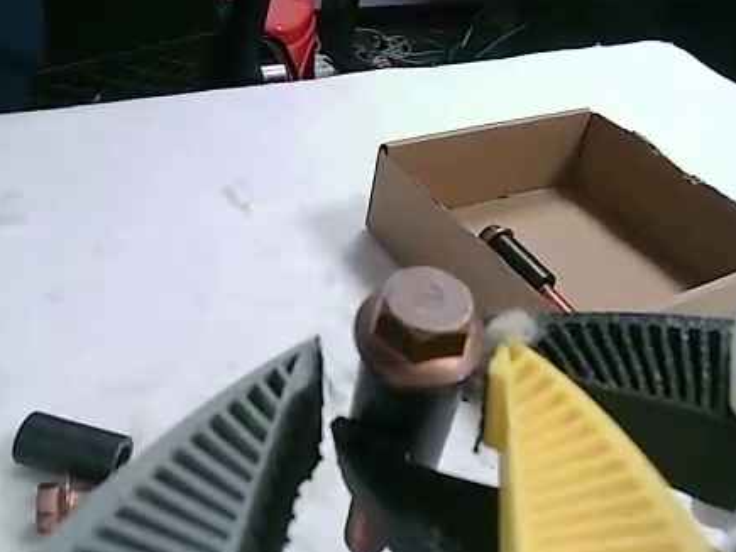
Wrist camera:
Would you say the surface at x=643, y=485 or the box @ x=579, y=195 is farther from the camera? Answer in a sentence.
In this photo, of the surface at x=643, y=485 and the box @ x=579, y=195, the more distant one is the box @ x=579, y=195.

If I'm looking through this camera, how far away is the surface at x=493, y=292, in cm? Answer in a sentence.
Seen from the camera, the surface at x=493, y=292 lies at a depth of 29.8 cm.

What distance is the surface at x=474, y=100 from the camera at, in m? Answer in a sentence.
From the lens, the surface at x=474, y=100 is about 0.472 m away.

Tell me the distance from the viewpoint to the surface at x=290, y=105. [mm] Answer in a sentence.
The surface at x=290, y=105 has a depth from the camera of 423 mm.

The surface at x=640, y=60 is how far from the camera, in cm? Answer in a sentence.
The surface at x=640, y=60 is at a depth of 57.6 cm.

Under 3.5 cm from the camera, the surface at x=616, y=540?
no

